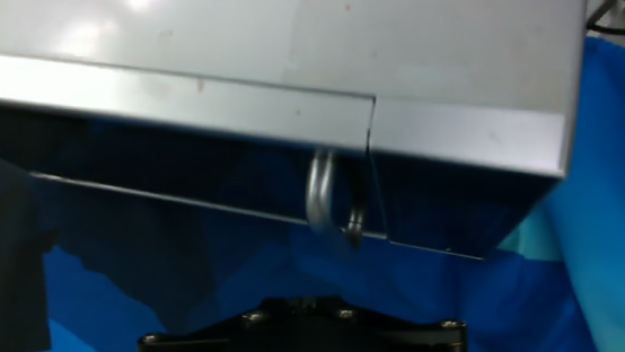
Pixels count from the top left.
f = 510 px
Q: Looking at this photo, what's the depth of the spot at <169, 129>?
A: 23.2 cm
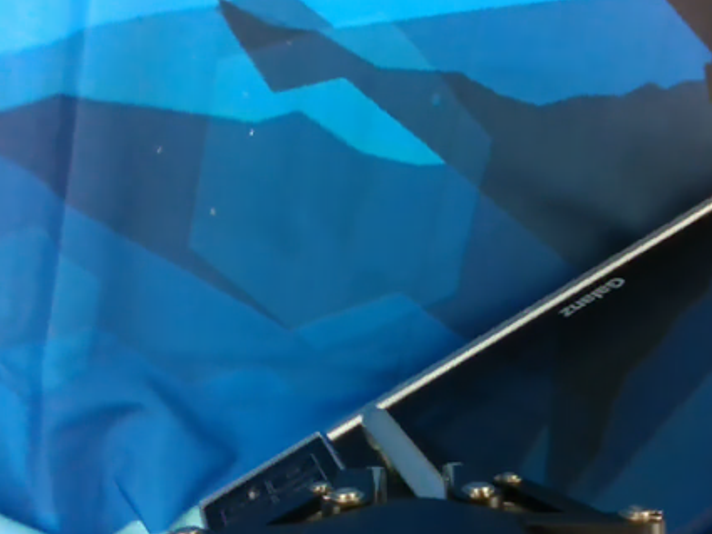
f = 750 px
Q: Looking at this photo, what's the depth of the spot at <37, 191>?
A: 39.3 cm
